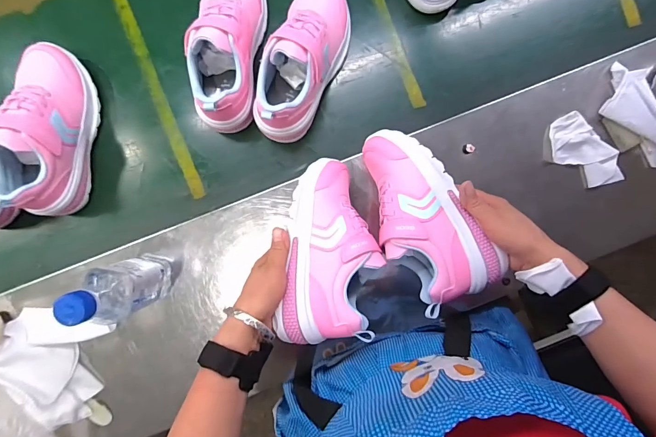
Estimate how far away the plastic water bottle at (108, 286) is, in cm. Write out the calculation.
Opposite edges: (52, 307), (178, 274)
Real span ≈ 15.5 cm
Apparent span = √((178 − 52)² + (307 − 274)²) = 130 px
Focal length ≈ 370 px
Depth = focal length × real span ÷ apparent span = 370 × 15.5 ÷ 130 = 44.1 cm
